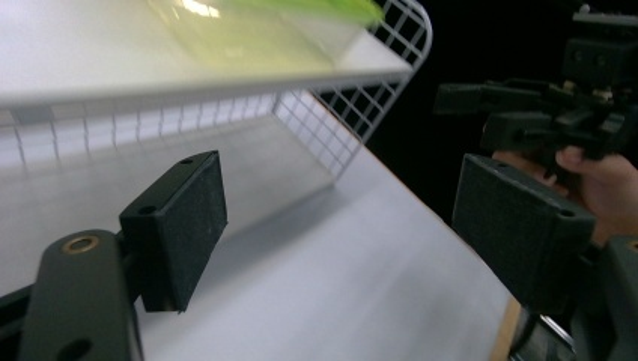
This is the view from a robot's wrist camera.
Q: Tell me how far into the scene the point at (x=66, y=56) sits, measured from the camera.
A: From where the picture was taken, the point at (x=66, y=56) is about 0.136 m away.
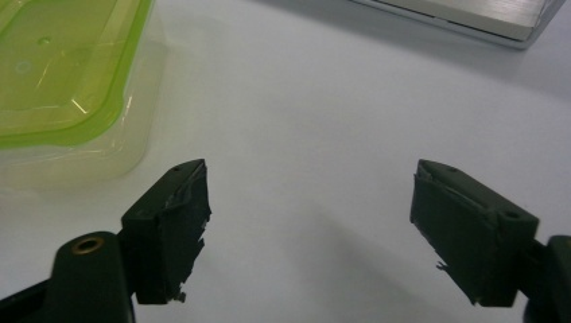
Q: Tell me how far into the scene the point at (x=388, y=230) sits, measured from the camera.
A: From where the picture was taken, the point at (x=388, y=230) is about 0.139 m away.
